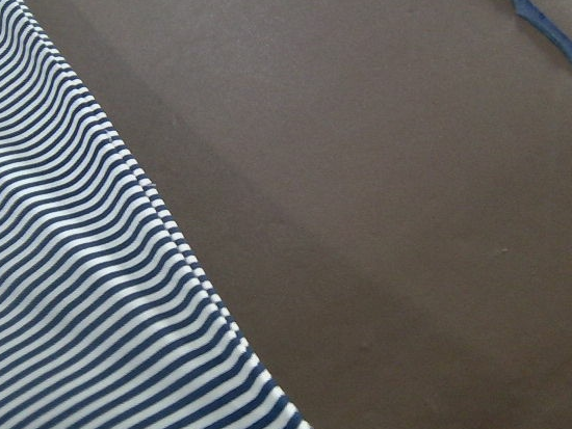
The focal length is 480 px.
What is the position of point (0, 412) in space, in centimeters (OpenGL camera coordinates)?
(-11.0, -7.6, -18.2)

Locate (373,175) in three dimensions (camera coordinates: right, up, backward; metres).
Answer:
(0.042, 0.019, -0.231)

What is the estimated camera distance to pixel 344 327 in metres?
0.217

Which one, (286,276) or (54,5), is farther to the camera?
(54,5)

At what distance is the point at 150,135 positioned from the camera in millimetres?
246

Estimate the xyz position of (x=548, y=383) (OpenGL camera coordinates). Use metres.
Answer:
(0.110, -0.071, -0.205)

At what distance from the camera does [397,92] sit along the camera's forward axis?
238 mm

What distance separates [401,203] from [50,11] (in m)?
0.222

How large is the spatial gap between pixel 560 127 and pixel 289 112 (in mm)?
127

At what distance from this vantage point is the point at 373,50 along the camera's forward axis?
24.4cm

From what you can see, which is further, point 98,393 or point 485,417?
point 485,417

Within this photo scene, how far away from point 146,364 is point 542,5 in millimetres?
248

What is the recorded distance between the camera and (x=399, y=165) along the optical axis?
0.757ft

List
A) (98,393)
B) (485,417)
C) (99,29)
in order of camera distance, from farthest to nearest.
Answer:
(99,29), (485,417), (98,393)

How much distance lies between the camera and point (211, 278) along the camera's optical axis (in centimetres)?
22.7

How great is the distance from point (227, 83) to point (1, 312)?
0.490ft

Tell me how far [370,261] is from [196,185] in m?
0.092

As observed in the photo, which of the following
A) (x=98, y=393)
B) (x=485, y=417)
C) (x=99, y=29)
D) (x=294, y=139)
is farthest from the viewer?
(x=99, y=29)

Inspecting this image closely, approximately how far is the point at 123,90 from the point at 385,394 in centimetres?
19.8

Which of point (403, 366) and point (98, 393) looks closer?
point (98, 393)

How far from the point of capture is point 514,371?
0.207 m

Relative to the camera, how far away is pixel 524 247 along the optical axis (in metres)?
0.217

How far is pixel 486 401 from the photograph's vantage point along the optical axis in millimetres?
205
